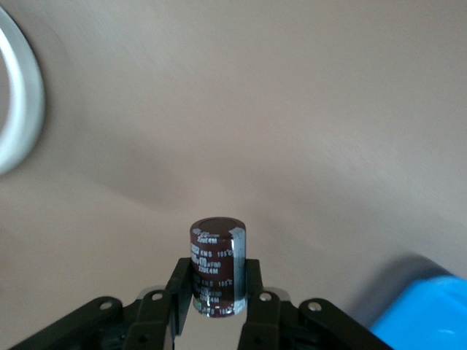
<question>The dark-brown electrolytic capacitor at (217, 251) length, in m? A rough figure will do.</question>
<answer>0.05</answer>
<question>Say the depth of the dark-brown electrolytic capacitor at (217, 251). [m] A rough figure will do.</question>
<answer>0.14</answer>
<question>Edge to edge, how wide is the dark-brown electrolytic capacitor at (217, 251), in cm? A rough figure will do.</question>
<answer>3</answer>
